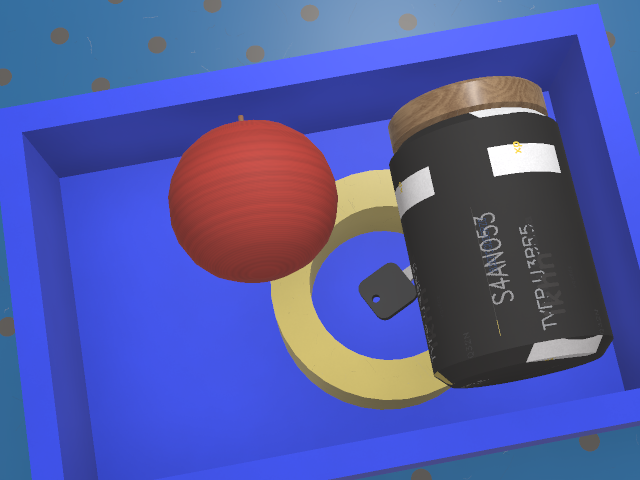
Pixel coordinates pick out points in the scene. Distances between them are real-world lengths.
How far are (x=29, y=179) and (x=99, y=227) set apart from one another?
71mm

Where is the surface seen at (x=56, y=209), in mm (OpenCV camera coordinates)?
(-138, -16, 559)

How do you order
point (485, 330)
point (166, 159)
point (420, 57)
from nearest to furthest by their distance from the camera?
point (485, 330), point (420, 57), point (166, 159)

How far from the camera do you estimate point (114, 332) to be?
22.04 inches

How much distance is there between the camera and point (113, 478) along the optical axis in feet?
1.775

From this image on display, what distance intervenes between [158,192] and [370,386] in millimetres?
164

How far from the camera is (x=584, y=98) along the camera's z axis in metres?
0.528

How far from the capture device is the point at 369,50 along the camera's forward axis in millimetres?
520

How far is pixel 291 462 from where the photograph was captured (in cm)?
47.1

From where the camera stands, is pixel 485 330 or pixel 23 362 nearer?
pixel 485 330

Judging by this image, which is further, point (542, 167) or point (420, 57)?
point (420, 57)

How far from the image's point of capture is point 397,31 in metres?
0.604

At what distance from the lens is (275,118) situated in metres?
0.555

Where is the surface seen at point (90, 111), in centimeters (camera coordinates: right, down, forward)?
(-11.0, -6.2, 51.4)

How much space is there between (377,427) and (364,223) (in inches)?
4.11

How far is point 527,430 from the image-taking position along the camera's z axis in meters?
0.474

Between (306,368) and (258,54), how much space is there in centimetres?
18.9
